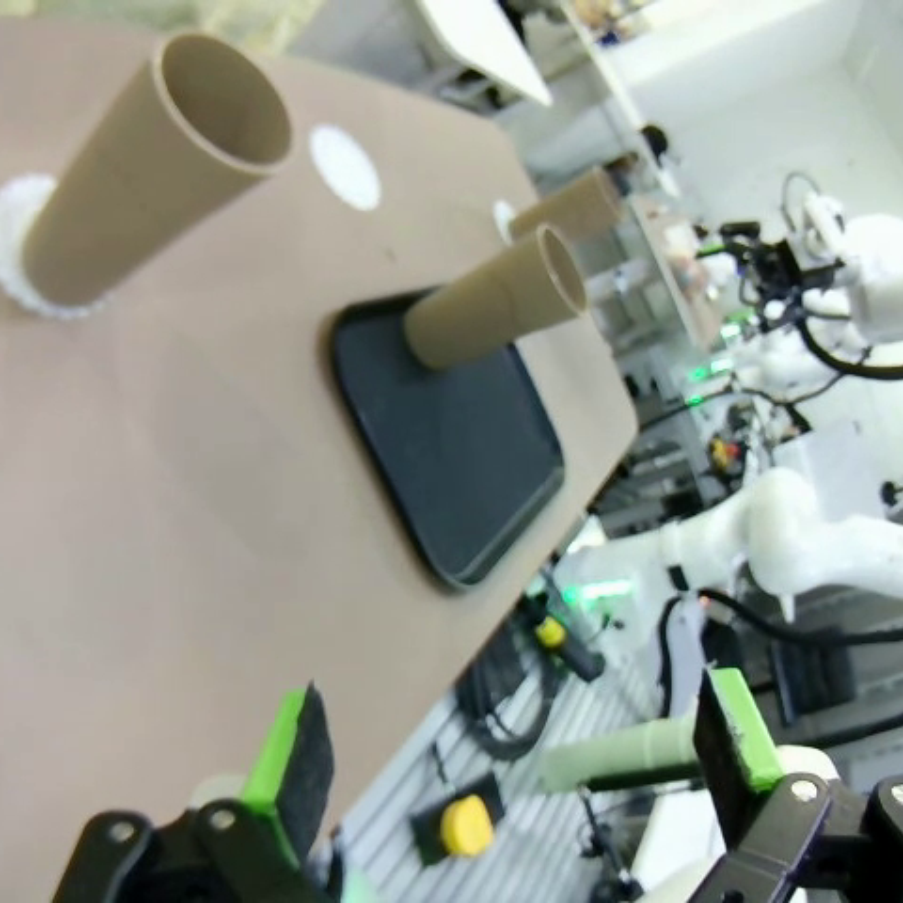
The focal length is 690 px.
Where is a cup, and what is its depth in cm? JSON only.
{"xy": [527, 290], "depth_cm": 55.3}
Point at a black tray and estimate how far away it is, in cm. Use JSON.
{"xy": [461, 441], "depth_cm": 66.0}
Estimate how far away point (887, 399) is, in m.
4.00
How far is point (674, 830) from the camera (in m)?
0.90
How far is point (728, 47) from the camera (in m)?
2.94
